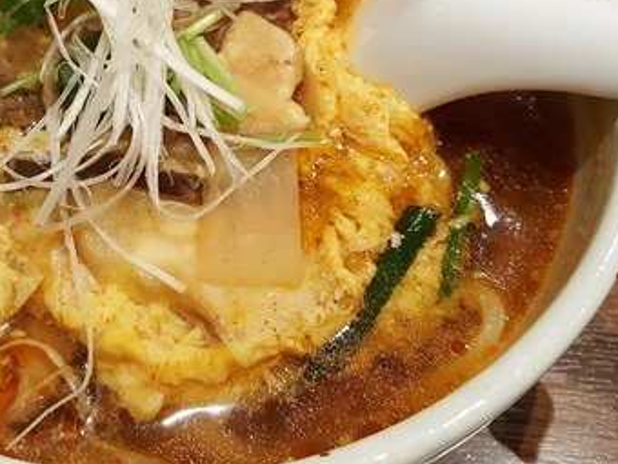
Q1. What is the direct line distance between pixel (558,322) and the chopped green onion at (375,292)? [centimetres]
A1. I get 4.3 cm.

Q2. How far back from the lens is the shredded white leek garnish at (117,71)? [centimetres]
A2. Looks like 22.5 cm.

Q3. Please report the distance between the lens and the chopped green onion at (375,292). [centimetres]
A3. Approximately 23.0 cm.

